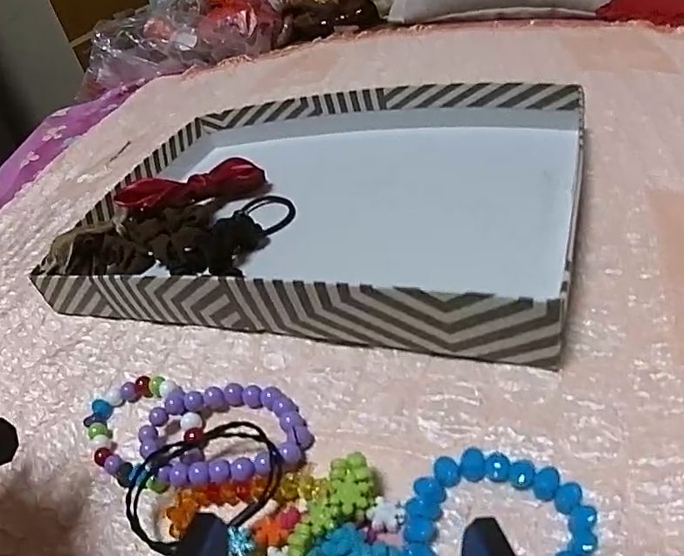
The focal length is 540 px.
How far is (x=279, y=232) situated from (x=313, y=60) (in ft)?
1.40

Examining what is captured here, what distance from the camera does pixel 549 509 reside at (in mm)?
155

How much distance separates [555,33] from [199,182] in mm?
455

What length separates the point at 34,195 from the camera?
601mm

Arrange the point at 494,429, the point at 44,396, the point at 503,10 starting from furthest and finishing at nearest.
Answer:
the point at 503,10 > the point at 44,396 > the point at 494,429

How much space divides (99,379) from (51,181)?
0.46 metres

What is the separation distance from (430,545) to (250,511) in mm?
64

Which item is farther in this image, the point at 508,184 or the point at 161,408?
the point at 508,184

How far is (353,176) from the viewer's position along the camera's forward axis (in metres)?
0.36

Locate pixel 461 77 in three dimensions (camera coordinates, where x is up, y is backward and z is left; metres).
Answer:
(0.201, -0.492, -0.114)

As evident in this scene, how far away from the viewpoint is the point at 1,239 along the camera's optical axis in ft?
1.74

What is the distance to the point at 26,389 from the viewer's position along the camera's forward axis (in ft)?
0.94

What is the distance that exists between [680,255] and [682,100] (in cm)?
22.8

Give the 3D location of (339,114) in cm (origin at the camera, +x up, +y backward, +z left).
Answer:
(13.2, -41.7, 0.2)

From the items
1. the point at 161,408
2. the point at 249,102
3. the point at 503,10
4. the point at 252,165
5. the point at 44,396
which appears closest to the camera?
the point at 161,408

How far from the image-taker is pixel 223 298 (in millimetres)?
247

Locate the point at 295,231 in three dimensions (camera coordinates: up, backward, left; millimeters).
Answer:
(28, -325, 28)

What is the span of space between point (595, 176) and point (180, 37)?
0.97 meters

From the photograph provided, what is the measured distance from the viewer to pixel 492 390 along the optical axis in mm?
198

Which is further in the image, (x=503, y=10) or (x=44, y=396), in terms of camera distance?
(x=503, y=10)

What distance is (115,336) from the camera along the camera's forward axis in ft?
0.98

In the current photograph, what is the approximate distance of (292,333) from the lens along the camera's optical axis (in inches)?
9.80
